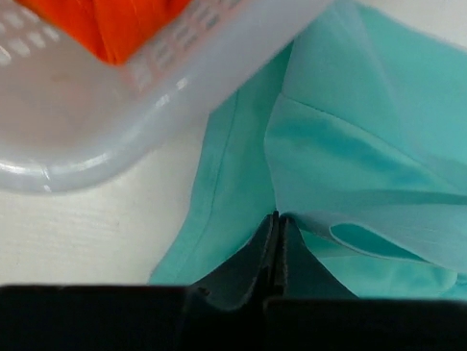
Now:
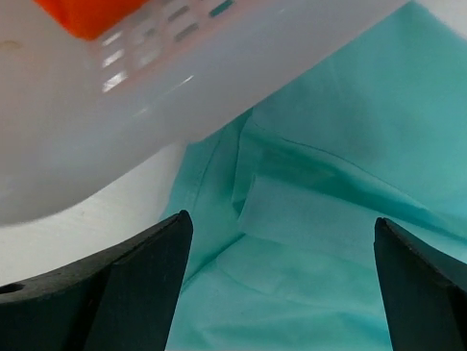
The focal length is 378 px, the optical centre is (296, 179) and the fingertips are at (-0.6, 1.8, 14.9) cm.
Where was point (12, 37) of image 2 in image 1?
[62, 72]
